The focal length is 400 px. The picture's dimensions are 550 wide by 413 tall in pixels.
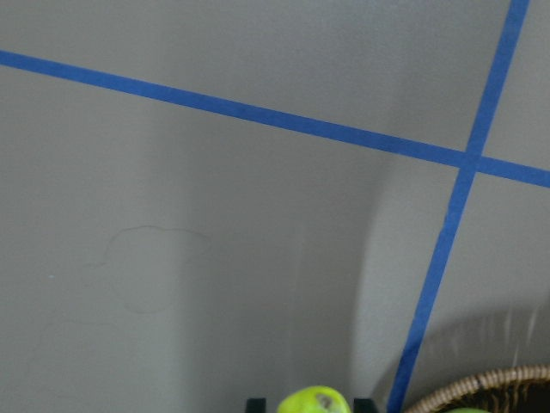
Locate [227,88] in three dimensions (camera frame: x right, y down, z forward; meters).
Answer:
(-0.032, -0.077, 0.262)

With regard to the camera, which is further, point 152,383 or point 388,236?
point 152,383

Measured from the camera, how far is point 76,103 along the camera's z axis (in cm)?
28.0

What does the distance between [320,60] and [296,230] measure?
11.1 cm

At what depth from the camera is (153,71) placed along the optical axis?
26.8 centimetres

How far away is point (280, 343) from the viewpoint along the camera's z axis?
28.6 centimetres

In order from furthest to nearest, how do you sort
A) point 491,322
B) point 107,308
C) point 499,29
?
point 107,308, point 491,322, point 499,29

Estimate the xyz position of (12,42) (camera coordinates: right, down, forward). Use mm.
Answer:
(-186, -115, 280)

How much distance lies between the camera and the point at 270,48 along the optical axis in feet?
0.831

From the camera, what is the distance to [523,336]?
25.9cm

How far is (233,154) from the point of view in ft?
0.881

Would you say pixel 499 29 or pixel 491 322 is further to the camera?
pixel 491 322

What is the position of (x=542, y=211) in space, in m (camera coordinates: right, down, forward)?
(0.166, 0.004, 0.245)

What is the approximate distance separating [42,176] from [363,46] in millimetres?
245

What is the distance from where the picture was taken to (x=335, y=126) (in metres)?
0.255

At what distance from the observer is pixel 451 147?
24.7cm

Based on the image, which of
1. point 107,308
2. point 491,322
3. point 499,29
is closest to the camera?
point 499,29

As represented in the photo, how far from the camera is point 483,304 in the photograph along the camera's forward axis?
0.259m

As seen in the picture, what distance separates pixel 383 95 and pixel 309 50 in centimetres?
5.5

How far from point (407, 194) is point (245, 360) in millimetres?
166

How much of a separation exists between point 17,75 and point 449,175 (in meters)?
0.305

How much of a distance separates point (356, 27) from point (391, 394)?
24.7 cm

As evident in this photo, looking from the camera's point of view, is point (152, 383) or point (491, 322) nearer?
point (491, 322)
